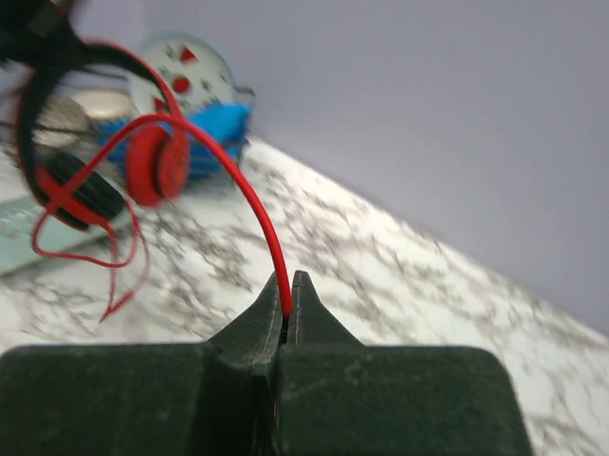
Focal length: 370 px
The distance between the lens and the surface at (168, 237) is 60.8 centimeters.
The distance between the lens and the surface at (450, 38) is 53.9 centimeters.
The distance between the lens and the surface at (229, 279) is 57.8 centimeters.
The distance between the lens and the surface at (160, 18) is 81.3 centimeters.
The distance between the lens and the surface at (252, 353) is 7.2 centimeters.
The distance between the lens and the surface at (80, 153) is 67.0 centimeters.
